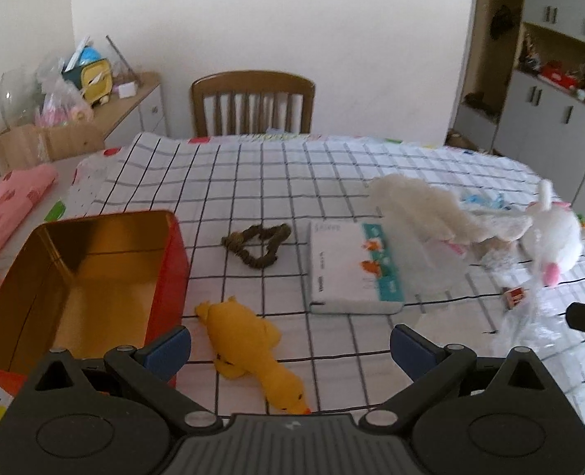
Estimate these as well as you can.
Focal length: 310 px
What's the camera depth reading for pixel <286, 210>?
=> 39.9 centimeters.
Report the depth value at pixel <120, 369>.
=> 7.3 centimeters.
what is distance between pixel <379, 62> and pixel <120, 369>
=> 134.9 centimeters.
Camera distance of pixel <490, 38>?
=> 215.2 centimeters.
